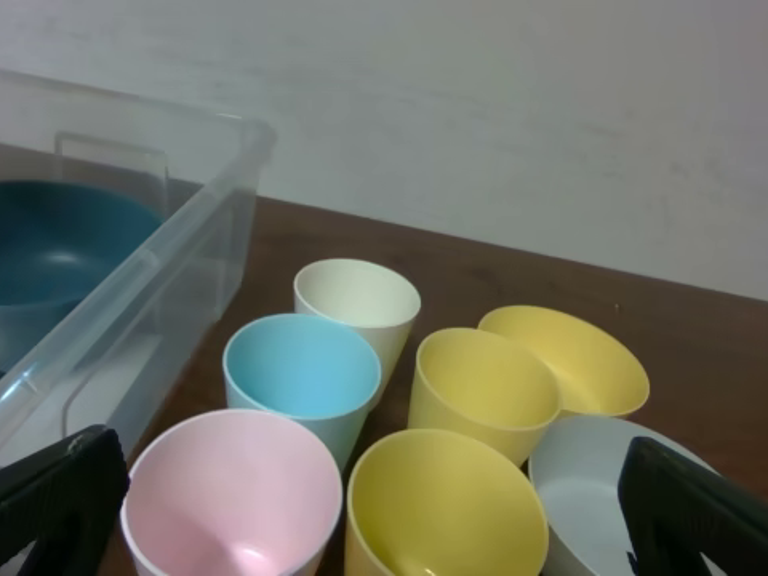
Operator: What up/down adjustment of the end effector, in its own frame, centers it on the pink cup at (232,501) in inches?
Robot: 4.6 down
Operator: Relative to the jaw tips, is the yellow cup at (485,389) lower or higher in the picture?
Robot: higher
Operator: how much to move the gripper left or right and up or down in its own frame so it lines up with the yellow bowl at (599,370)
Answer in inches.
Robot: 6.9 to the right, 5.9 down
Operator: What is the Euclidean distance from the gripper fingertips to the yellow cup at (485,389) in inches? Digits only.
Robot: 9.1
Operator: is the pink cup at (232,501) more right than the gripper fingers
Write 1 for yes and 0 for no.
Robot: 0
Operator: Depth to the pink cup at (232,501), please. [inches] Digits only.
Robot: 9.3
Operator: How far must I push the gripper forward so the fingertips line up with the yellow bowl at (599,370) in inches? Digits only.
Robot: 10.3
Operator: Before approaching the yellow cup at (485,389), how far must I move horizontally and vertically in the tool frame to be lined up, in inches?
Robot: 2.8 to the right, 4.5 down
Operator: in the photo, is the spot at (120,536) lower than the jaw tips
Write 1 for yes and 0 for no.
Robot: 1
